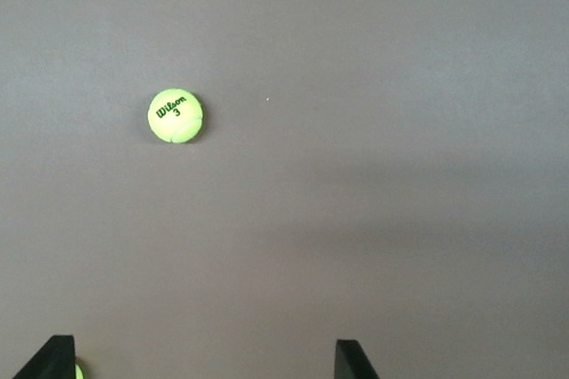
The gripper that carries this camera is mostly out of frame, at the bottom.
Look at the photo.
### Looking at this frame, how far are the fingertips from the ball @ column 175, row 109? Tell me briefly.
It's 0.414m.

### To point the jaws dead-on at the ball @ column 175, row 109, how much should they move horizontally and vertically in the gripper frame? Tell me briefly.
It's 0.060m left and 0.135m up in the gripper's frame.

